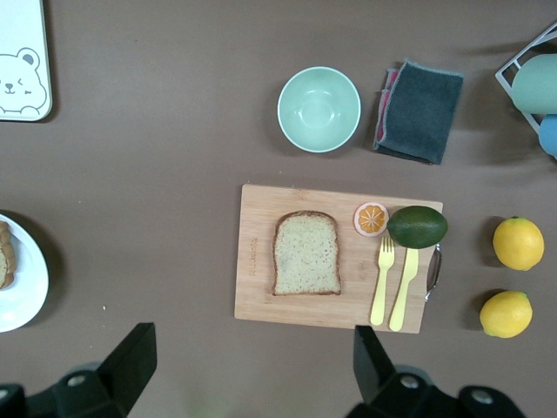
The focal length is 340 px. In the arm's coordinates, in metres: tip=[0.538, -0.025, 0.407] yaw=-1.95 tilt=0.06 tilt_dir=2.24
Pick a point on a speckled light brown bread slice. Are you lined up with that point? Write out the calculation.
Speckled light brown bread slice: pixel (306, 237)
Where the gripper would land: (278, 206)
Error right in the picture ~ 0.045 m
Error up in the picture ~ -0.052 m
Picture right, in the arm's axes = (cos(yaw), sin(yaw)) = (cos(-1.95), sin(-1.95)) = (-0.370, -0.929)
Picture up, in the arm's axes = (-sin(yaw), cos(yaw)) = (0.929, -0.370)
Move = error right * picture right + error up * picture up = 0.045 * (-0.370, -0.929) + (-0.052) * (0.929, -0.370) = (-0.065, -0.023) m
New position = tip + move = (0.538, -0.025) + (-0.065, -0.023) = (0.473, -0.048) m
Distance to move = sqrt((-0.065)**2 + (-0.023)**2) = 0.069 m
Lined up (within 0.02 m)? 0.069 >= 0.02, so no
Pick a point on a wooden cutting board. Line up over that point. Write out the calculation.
Wooden cutting board: pixel (265, 204)
Where the gripper would land: (278, 206)
Error right in the picture ~ -0.021 m
Error up in the picture ~ 0.004 m
Picture right, in the arm's axes = (cos(yaw), sin(yaw)) = (cos(-1.95), sin(-1.95)) = (-0.370, -0.929)
Picture up, in the arm's axes = (-sin(yaw), cos(yaw)) = (0.929, -0.370)
Move = error right * picture right + error up * picture up = -0.021 * (-0.370, -0.929) + 0.004 * (0.929, -0.370) = (0.011, 0.018) m
New position = tip + move = (0.538, -0.025) + (0.011, 0.018) = (0.549, -0.007) m
Distance to move = sqrt(0.011**2 + 0.018**2) = 0.021 m
Lined up already (within 0.02 m)? 0.021 >= 0.02, so no
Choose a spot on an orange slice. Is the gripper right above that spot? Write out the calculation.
Orange slice: pixel (372, 215)
Where the gripper would land: (278, 206)
Error right in the picture ~ 0.152 m
Error up in the picture ~ -0.015 m
Picture right, in the arm's axes = (cos(yaw), sin(yaw)) = (cos(-1.95), sin(-1.95)) = (-0.370, -0.929)
Picture up, in the arm's axes = (-sin(yaw), cos(yaw)) = (0.929, -0.370)
Move = error right * picture right + error up * picture up = 0.152 * (-0.370, -0.929) + (-0.015) * (0.929, -0.370) = (-0.070, -0.136) m
New position = tip + move = (0.538, -0.025) + (-0.070, -0.136) = (0.468, -0.161) m
Distance to move = sqrt((-0.070)**2 + (-0.136)**2) = 0.153 m
Lined up (within 0.02 m)? 0.153 >= 0.02, so no
